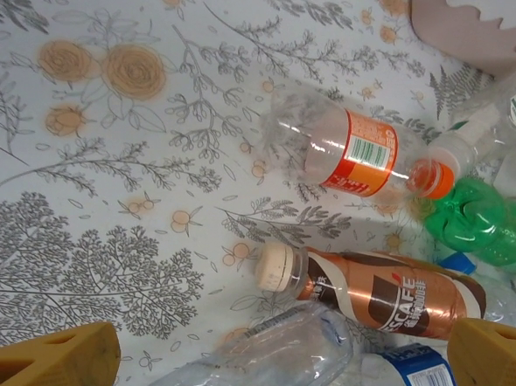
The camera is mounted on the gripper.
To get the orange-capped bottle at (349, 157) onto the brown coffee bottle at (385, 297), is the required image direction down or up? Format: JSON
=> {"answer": "down"}
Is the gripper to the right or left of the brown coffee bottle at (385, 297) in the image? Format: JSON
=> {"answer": "left"}
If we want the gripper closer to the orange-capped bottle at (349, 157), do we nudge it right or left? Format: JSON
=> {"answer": "right"}
